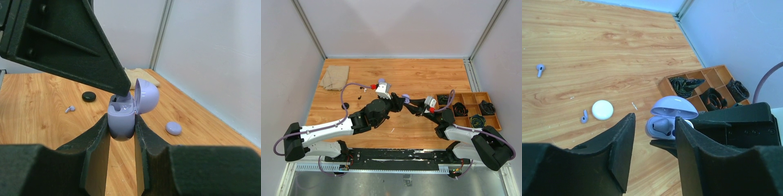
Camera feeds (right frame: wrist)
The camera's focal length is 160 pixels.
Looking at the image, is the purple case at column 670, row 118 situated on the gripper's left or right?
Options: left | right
right
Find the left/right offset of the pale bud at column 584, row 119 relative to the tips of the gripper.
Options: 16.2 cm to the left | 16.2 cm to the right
16.2 cm to the left
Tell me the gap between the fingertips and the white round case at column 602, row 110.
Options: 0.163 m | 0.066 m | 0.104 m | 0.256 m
0.256 m
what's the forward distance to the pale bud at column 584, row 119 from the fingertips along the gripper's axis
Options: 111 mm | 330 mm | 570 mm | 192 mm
111 mm
